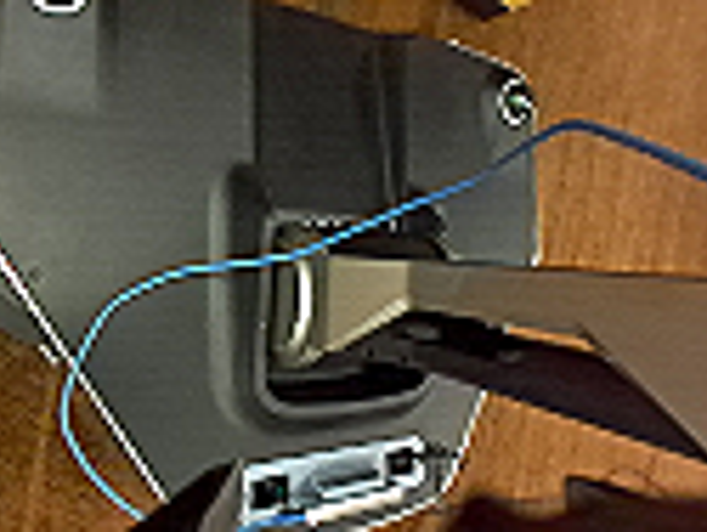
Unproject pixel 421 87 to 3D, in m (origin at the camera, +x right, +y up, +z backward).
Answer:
(0.078, 0.210, -0.612)

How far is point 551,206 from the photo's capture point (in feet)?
3.983

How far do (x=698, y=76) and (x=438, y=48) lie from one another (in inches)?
50.49

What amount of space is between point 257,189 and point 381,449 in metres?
0.304

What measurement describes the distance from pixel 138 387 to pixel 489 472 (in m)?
0.963

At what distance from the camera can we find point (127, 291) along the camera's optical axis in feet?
1.329

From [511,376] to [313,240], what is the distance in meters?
0.191

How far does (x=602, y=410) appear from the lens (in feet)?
0.856

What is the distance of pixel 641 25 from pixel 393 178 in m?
1.135

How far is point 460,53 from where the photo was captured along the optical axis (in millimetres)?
651

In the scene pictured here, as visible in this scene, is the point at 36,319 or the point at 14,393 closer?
the point at 36,319

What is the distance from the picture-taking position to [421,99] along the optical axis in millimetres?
612

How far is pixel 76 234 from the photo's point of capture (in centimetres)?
39.1

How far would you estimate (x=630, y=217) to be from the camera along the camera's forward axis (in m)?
1.401

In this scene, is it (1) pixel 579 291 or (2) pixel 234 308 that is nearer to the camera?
(1) pixel 579 291

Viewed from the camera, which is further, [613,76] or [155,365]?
[613,76]

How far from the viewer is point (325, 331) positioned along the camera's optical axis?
39.9cm

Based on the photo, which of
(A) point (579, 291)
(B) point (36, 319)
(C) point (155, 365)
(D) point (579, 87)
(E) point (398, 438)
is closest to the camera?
(A) point (579, 291)

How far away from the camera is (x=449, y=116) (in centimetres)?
63.6

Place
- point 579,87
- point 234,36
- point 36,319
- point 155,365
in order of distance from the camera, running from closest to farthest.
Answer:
point 36,319
point 155,365
point 234,36
point 579,87

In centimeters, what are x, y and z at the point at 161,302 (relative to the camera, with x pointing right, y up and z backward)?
(-16.0, -3.1, -41.5)

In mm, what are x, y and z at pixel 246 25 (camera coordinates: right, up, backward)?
(-104, 232, -487)

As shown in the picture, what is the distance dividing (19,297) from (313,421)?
28.1 cm
